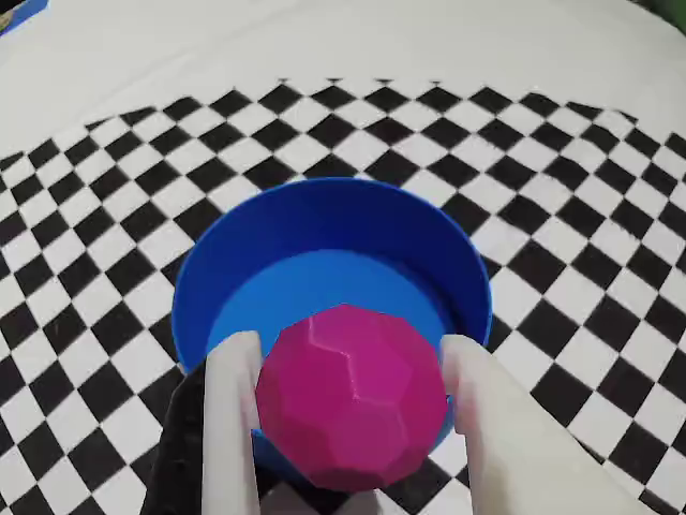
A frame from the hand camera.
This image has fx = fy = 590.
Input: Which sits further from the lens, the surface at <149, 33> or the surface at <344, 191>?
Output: The surface at <149, 33>.
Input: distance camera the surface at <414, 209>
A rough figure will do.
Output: About 21 cm.
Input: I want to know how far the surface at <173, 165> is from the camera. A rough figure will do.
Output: About 27 cm.
